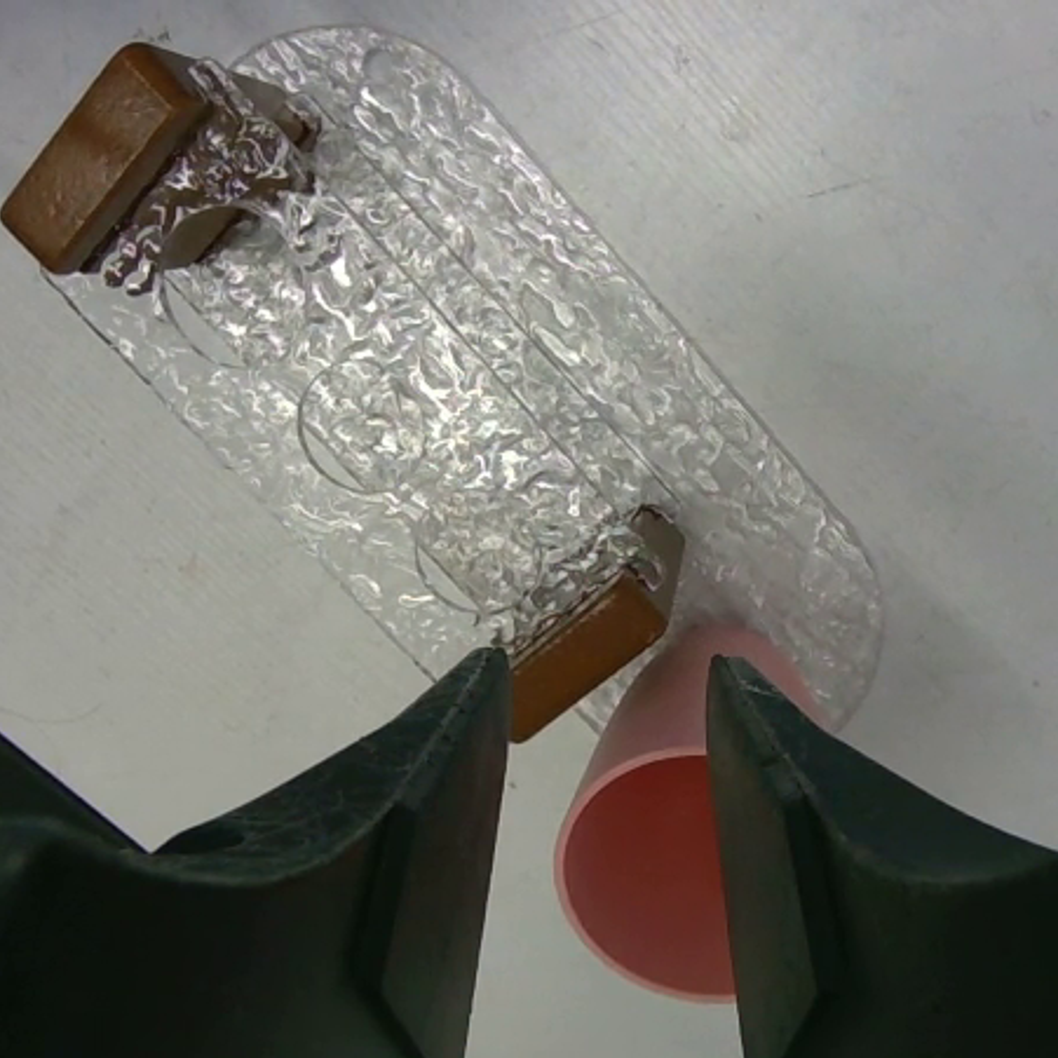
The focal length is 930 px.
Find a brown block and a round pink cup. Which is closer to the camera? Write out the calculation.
Brown block: pixel (139, 111), depth ≈ 21.3 cm
Round pink cup: pixel (639, 855), depth ≈ 26.9 cm
Depths: 21.3 < 26.9
Closer: brown block
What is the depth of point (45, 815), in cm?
39.5
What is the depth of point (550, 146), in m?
0.282
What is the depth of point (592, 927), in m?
0.243
